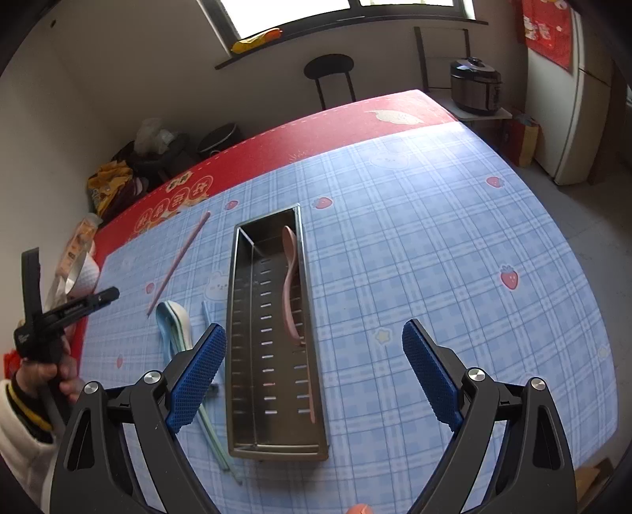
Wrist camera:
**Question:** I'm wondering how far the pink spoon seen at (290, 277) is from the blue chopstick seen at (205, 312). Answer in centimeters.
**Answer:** 13.4

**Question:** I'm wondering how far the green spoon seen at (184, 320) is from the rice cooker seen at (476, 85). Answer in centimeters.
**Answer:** 131.3

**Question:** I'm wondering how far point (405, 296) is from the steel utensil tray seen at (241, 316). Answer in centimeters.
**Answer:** 18.1

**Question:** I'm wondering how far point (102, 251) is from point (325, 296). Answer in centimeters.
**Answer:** 78.1

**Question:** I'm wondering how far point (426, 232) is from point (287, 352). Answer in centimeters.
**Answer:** 21.2

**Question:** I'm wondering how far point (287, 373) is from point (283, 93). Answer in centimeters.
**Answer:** 126.3

